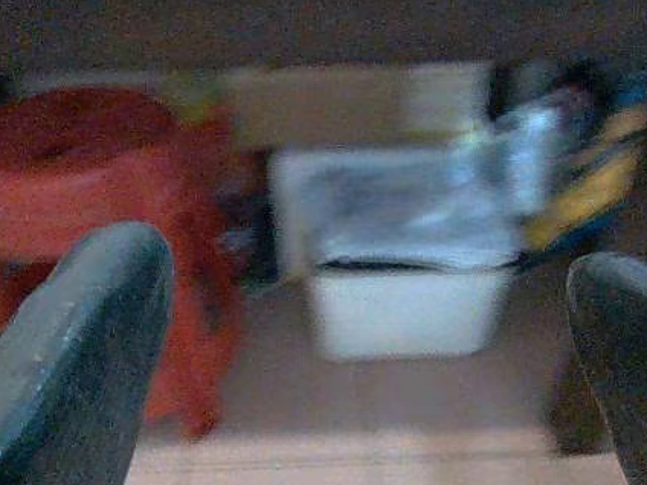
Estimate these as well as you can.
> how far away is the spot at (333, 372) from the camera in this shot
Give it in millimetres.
1035
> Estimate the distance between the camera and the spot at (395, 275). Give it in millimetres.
912
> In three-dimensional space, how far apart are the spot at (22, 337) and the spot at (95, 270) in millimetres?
14
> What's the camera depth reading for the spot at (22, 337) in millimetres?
67
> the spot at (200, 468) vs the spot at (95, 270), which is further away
spot at (200, 468)
